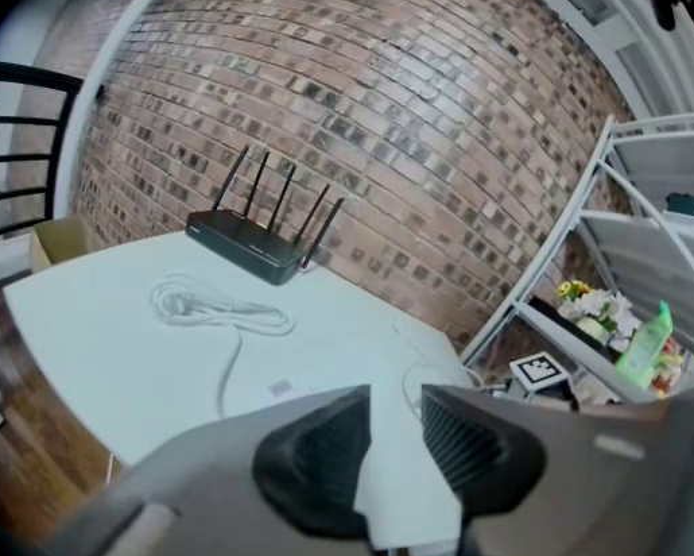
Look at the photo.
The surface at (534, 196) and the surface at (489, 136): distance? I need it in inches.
I'd say 10.1 in.

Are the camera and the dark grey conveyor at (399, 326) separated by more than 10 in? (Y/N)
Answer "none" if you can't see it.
none

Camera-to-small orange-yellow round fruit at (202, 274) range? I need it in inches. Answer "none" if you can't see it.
none

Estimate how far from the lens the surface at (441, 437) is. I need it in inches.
Close to 2.8 in.

